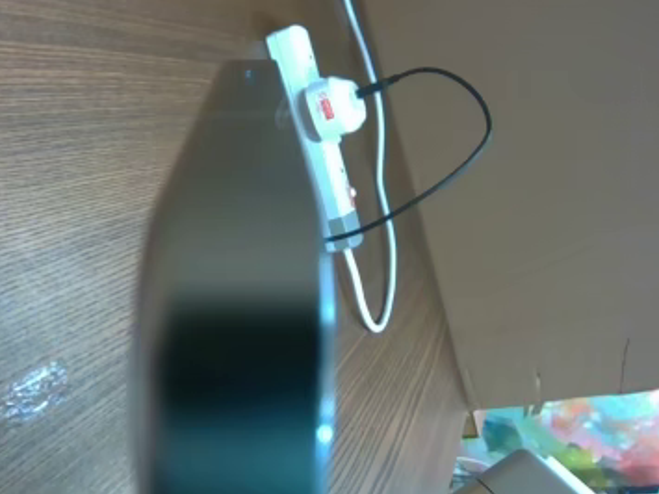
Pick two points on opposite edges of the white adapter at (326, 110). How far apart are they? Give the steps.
Physical span ≈ 18.5 cm
Endpoints: (301, 27), (360, 223)
Span in the image = sqrt((360 - 301)^2 + (223 - 27)^2) = 205 px
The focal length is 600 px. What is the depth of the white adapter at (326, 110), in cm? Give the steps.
Depth = focal length * physical span / span in the image = 600 * 18.5 / 205 = 54.1 cm
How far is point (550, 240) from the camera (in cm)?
85.2
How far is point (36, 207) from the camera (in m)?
0.270
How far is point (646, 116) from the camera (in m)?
0.761
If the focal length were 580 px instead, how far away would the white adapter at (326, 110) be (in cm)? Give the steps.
Depth = focal length * physical span / span in the image = 580 * 18.5 / 205 = 52.3 cm
